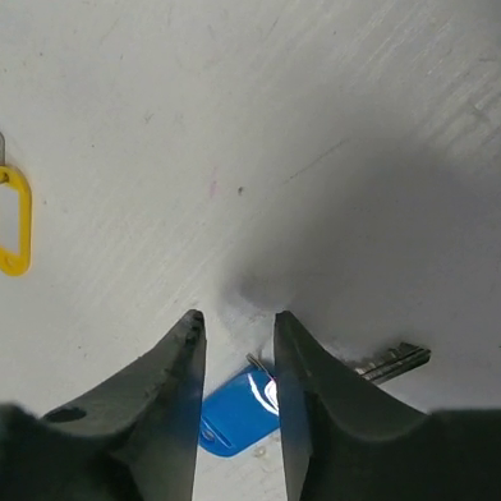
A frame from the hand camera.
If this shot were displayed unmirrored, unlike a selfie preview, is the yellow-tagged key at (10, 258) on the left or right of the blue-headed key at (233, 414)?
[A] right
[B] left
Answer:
[B]
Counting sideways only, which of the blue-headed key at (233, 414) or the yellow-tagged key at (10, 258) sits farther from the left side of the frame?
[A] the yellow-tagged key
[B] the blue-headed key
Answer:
[B]
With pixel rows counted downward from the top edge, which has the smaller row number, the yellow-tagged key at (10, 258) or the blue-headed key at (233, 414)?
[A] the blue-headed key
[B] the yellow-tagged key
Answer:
[B]
